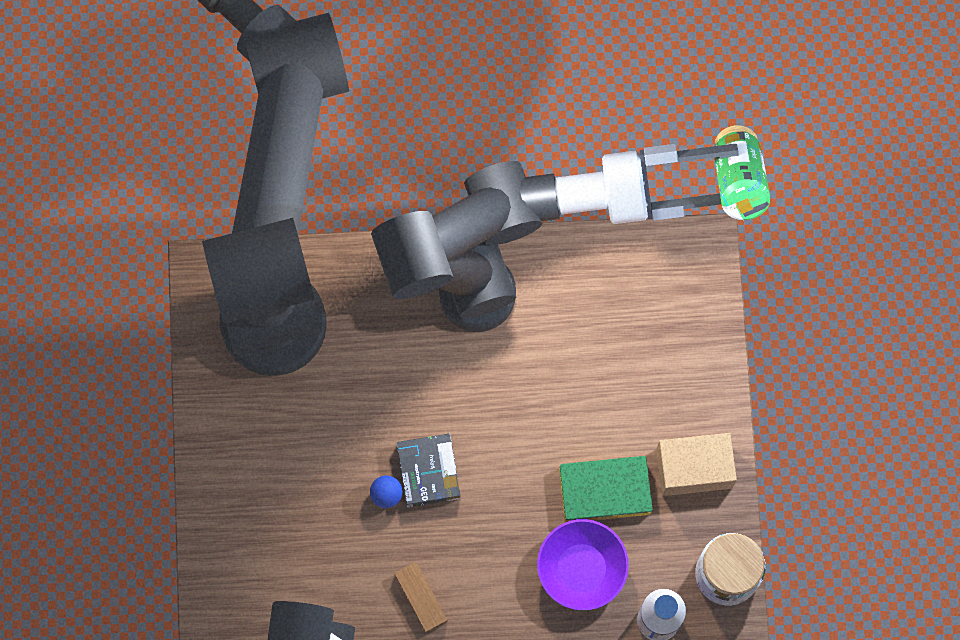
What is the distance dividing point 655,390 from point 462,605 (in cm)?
38.5

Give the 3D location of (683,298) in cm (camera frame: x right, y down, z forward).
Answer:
(27.3, -2.9, 370.1)

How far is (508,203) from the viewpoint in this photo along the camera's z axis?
3.517 m

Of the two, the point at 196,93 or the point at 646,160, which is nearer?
the point at 646,160

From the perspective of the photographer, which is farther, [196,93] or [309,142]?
[196,93]

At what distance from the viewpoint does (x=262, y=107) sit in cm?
353.5

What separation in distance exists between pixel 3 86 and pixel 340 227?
0.593 meters

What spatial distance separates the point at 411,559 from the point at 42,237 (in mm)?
1067

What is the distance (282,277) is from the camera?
3375 millimetres

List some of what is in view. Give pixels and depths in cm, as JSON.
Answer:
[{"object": "bowl", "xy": [582, 564], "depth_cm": 361.4}, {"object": "jar", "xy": [742, 175], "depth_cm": 347.6}]

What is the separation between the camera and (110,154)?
440.9 centimetres

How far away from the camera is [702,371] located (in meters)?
3.678

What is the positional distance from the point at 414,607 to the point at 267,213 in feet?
1.841

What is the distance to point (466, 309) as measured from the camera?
3.567m

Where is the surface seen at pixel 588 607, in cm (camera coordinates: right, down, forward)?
(14.0, 37.2, 356.9)

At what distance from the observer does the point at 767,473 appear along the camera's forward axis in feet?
14.096

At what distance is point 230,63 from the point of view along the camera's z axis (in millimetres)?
4445

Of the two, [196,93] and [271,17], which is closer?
[271,17]
